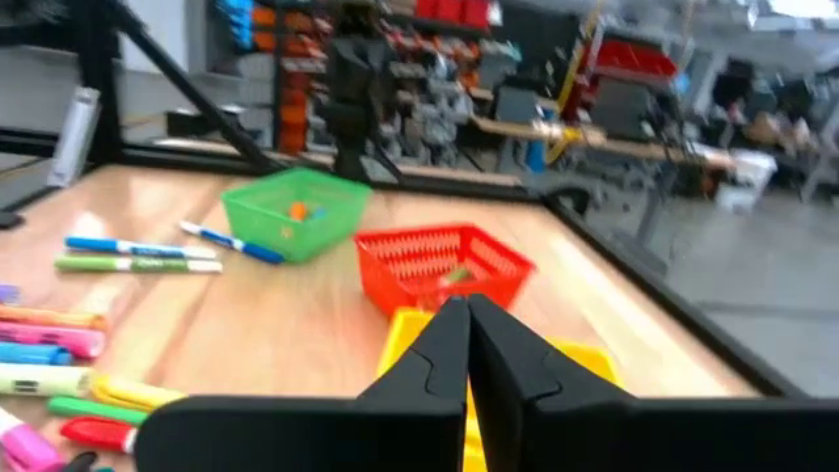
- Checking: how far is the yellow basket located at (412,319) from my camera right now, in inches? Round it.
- 12in
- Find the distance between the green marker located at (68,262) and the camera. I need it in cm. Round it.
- 37cm
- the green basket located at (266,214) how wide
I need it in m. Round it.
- 0.17m
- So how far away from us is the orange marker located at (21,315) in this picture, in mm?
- 295mm
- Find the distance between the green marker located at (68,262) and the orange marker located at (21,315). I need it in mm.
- 91mm
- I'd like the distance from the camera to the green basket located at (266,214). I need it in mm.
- 436mm
